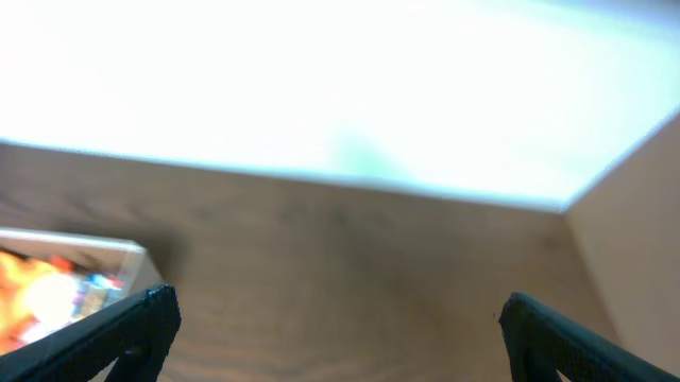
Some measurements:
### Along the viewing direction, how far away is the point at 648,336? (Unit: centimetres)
Roughly 50 cm.

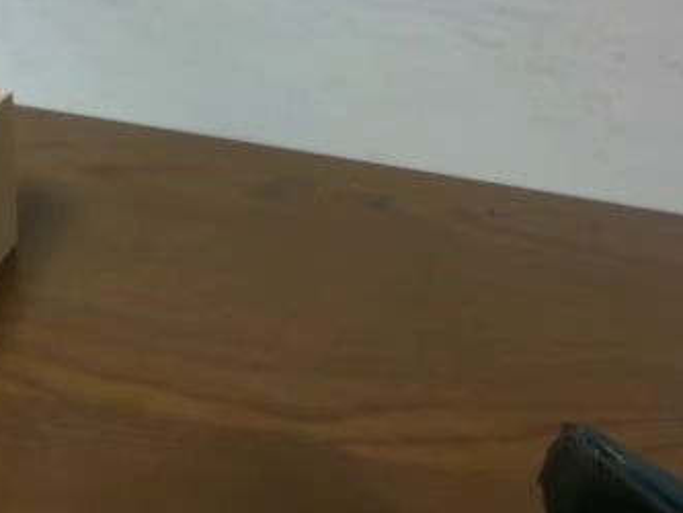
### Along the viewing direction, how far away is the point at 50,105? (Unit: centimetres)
Roughly 59 cm.

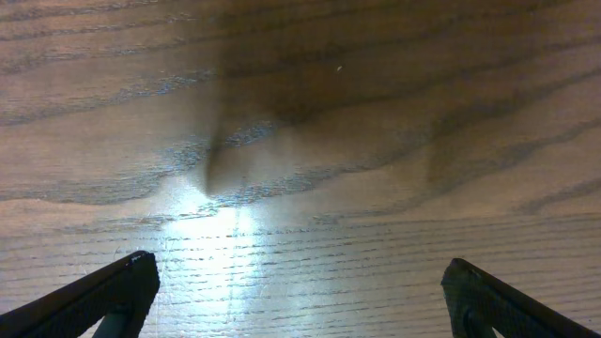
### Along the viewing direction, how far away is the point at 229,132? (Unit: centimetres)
Roughly 12 cm.

